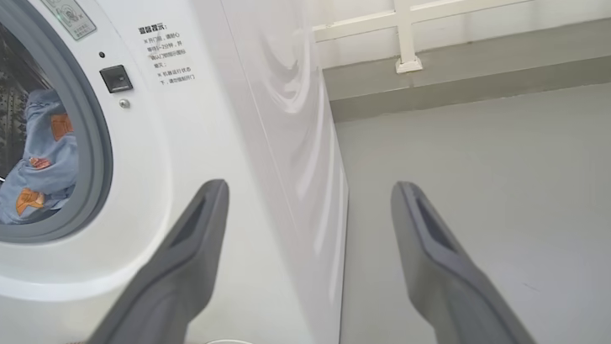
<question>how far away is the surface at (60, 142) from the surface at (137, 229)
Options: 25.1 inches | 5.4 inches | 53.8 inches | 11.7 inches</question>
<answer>5.4 inches</answer>
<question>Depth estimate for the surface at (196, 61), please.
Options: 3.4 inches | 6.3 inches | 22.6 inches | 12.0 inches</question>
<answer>12.0 inches</answer>
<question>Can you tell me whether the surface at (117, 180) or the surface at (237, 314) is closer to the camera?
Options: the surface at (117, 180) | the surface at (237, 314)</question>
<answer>the surface at (117, 180)</answer>
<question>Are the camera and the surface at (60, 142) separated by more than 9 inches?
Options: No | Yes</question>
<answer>Yes</answer>
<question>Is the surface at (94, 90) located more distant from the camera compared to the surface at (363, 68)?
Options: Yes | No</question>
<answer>No</answer>
